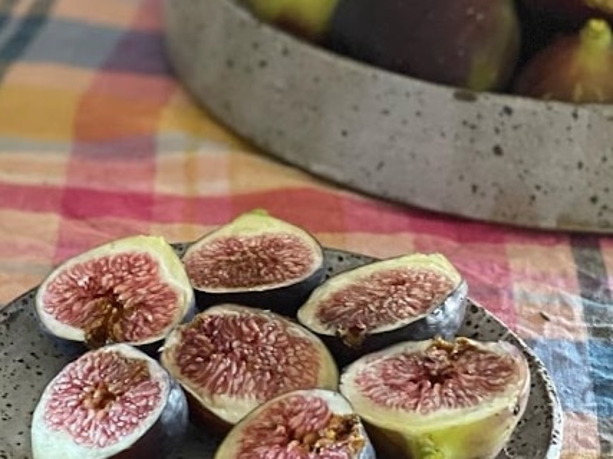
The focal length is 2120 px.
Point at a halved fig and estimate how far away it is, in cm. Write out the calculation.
Position in the image: (440, 403)
Opposite edges: (356, 410), (529, 393)
Apparent size = √((529 - 356)² + (410 - 393)²) = 174 px
True size ≈ 4.7 cm
Distance = focal length × true size / apparent size = 2120 × 4.7 / 174 = 57.3 cm
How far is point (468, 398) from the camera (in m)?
0.575
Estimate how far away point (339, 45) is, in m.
0.771
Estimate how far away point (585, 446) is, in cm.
63.1
